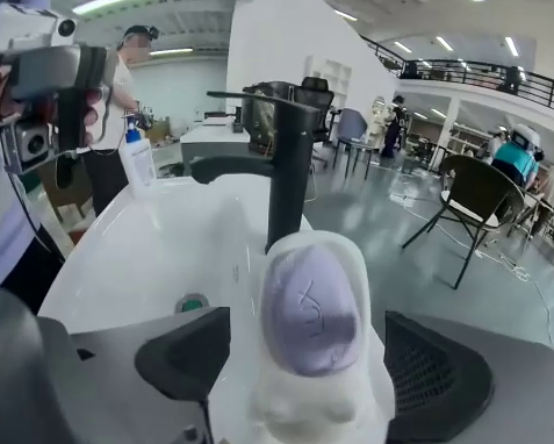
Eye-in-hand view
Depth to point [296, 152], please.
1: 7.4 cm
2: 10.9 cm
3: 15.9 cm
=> 3
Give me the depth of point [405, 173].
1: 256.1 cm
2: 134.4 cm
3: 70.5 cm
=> 1
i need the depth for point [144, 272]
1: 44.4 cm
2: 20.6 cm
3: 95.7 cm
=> 2
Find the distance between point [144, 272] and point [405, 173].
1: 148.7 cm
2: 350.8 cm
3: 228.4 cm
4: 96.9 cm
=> 2
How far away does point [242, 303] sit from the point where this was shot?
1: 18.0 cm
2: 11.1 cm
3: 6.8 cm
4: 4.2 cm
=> 1
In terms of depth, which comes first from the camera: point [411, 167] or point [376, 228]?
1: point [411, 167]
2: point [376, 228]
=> 2
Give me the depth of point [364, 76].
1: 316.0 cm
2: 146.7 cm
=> 1
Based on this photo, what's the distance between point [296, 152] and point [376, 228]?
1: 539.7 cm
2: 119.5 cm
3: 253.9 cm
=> 2
